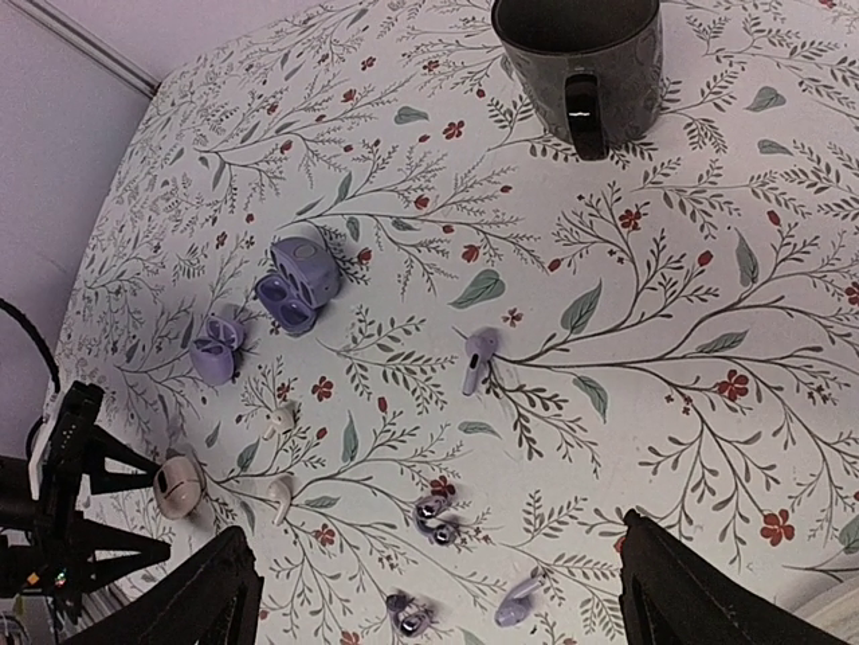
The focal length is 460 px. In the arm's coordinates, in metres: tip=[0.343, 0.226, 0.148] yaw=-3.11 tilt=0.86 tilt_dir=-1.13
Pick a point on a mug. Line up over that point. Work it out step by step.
Mug: at (588, 78)
Going straight down, the gripper lands at: (554, 501)
Offset right in the picture ≈ 0.055 m
Offset up in the picture ≈ 0.180 m
Picture right, in the arm's axes = (cos(yaw), sin(yaw)) = (cos(-3.11), sin(-3.11)) = (-1.000, -0.032)
Picture up, in the arm's axes = (-sin(yaw), cos(yaw)) = (0.032, -1.000)
Move = offset right × picture right + offset up × picture up = 0.055 × (-1.000, -0.032) + 0.180 × (0.032, -1.000) = (-0.049, -0.182) m
Goal = tip + move = (0.343, 0.226) + (-0.049, -0.182) = (0.294, 0.044) m
Length of the move = √((-0.049)² + (-0.182)²) = 0.188 m
Already lined up (within 0.02 m)? 0.188 ≥ 0.02, so no
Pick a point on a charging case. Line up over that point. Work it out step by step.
Charging case: at (215, 352)
Going straight down, the gripper lands at: (554, 501)
Offset right in the picture ≈ -0.238 m
Offset up in the picture ≈ 0.104 m
Picture right, in the arm's axes = (cos(yaw), sin(yaw)) = (cos(-3.11), sin(-3.11)) = (-1.000, -0.032)
Picture up, in the arm's axes = (-sin(yaw), cos(yaw)) = (0.032, -1.000)
Move = offset right × picture right + offset up × picture up = -0.238 × (-1.000, -0.032) + 0.104 × (0.032, -1.000) = (0.241, -0.096) m
Goal = tip + move = (0.343, 0.226) + (0.241, -0.096) = (0.584, 0.130) m
Length of the move = √(0.241² + (-0.096)²) = 0.259 m
Already lined up (within 0.02 m)? 0.259 ≥ 0.02, so no
